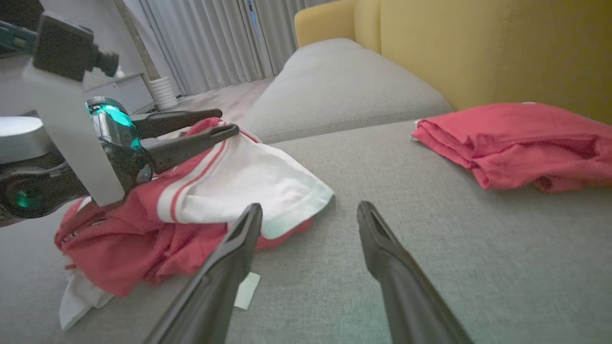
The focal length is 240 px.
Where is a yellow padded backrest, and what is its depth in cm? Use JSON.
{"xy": [496, 50], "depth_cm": 42.2}
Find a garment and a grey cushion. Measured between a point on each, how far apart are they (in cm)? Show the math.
Garment: pixel (147, 239), depth ≈ 18.5 cm
Grey cushion: pixel (341, 90), depth ≈ 63.5 cm
Offset across the image ≈ 38.2 cm
Depth offset = 63.5 − 18.5 = 45.0 cm
Distance = √(offset across the image² + depth offset²) = √(38.2² + 45.0²) = 59.0 cm
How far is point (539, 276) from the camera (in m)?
0.14
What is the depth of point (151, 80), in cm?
288.9
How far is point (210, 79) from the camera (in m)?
3.50
